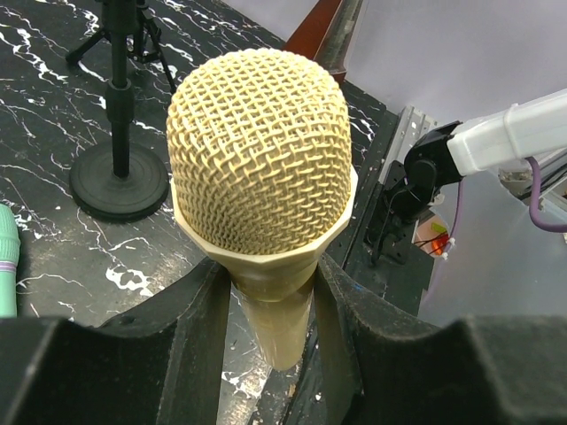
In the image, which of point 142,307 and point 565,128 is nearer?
point 142,307

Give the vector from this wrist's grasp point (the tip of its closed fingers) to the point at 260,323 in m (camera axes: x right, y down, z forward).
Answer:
(-0.005, 0.029, 0.002)

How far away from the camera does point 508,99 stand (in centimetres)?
65.2

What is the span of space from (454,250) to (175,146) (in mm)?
579

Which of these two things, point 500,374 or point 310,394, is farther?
point 310,394

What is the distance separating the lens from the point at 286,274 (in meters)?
0.104

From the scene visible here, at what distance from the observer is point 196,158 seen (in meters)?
0.076

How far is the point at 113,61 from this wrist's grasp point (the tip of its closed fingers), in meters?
0.233

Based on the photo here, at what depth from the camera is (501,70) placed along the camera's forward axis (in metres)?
0.620

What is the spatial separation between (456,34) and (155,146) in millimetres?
552

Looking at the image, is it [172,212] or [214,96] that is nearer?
[214,96]

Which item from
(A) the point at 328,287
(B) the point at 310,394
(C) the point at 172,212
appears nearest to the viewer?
(A) the point at 328,287

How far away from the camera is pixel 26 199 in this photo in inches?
14.50

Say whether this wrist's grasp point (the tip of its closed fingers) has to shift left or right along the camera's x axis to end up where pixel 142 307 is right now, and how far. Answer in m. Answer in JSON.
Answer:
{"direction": "left", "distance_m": 0.031}

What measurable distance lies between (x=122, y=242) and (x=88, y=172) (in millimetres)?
91

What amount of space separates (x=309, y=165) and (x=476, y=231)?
2.067ft

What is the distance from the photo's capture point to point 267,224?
0.271ft

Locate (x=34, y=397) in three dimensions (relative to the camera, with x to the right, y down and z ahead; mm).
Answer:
(-22, 17, 31)

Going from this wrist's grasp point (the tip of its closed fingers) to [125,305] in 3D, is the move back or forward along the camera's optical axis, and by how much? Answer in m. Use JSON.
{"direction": "forward", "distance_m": 0.200}

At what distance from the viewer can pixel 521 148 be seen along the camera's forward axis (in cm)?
38.2

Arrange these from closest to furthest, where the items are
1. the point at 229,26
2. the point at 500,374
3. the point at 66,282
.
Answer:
the point at 500,374
the point at 66,282
the point at 229,26

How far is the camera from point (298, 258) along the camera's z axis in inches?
3.71

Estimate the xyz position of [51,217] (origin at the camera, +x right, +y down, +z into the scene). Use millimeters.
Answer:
(-241, 2, 368)

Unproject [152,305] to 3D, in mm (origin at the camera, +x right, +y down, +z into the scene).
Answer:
(-31, 22, 85)

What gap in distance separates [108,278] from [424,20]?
2.147 feet

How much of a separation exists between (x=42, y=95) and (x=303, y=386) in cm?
47.9

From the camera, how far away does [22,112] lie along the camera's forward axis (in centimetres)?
41.9
